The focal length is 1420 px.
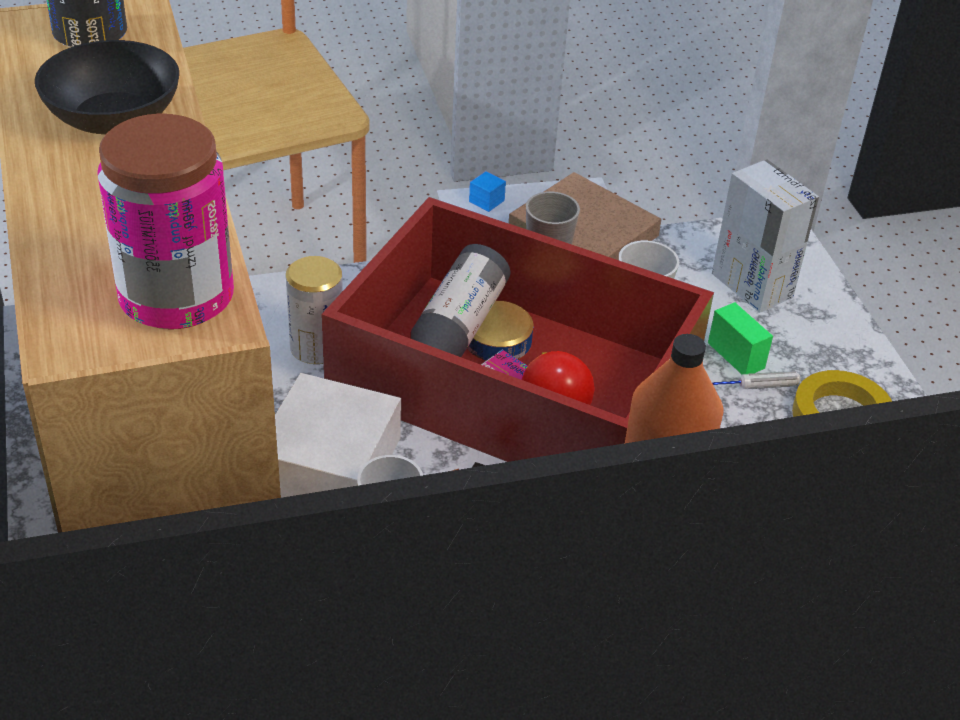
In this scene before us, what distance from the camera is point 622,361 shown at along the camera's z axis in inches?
68.66

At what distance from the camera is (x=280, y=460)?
4.956ft

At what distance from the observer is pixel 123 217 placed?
36.94 inches

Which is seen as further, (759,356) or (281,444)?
(759,356)

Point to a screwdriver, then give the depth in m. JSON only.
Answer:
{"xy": [766, 380], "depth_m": 1.711}

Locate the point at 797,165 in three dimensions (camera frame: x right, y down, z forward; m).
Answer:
(0.702, -0.430, 3.132)

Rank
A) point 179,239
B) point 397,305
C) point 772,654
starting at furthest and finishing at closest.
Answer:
point 397,305
point 772,654
point 179,239

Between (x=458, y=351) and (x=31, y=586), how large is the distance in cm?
74.7

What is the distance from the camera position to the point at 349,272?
1852 millimetres

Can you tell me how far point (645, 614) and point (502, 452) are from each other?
0.437 meters

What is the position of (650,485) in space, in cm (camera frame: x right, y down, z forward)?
(13.1, 9.6, 108.5)

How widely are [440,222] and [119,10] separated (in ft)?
1.955

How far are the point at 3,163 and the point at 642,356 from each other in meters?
0.859

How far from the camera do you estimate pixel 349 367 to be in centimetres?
163.9

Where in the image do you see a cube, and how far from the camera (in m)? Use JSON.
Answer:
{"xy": [487, 191], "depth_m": 1.940}

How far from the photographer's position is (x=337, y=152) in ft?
11.435

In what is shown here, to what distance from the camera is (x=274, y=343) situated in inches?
68.63

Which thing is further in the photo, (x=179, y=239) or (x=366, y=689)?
(x=366, y=689)

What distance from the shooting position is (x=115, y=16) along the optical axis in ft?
4.157
